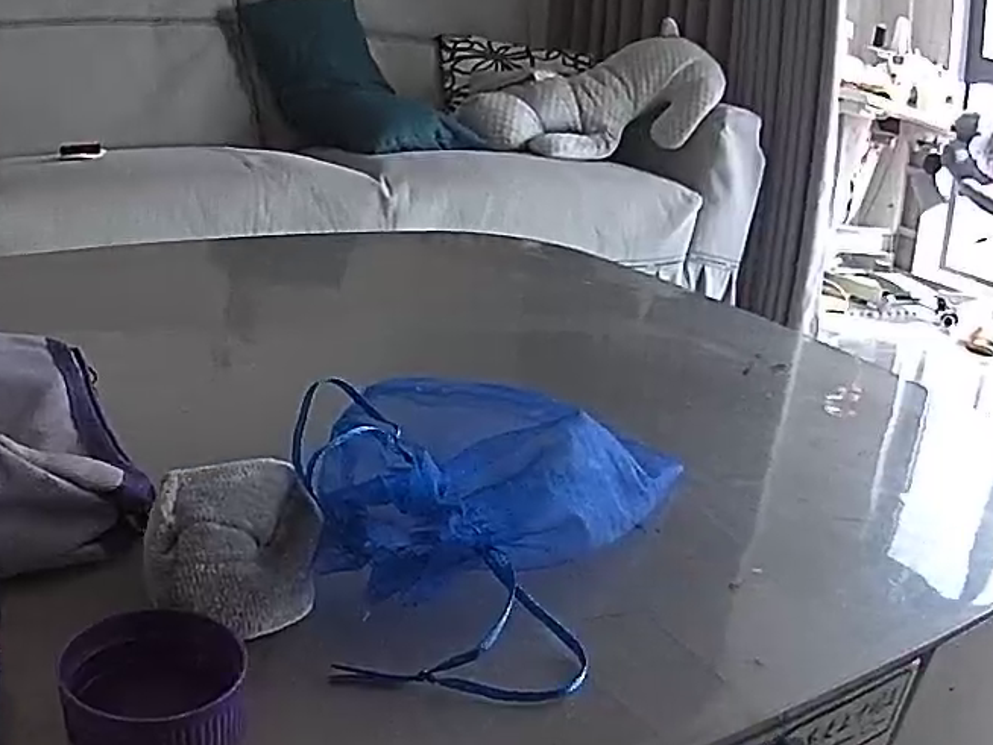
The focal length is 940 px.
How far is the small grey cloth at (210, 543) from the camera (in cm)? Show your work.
Actual span ≈ 4.8 cm
Endpoints: (146, 536), (313, 555)
Span in the image = √((313 − 146)² + (555 − 536)²) = 168 px
Depth = focal length × actual span / span in the image = 940 × 4.8 / 168 = 26.9 cm
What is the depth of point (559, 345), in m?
0.552
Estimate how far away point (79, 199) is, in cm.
132.9
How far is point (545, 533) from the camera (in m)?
0.274
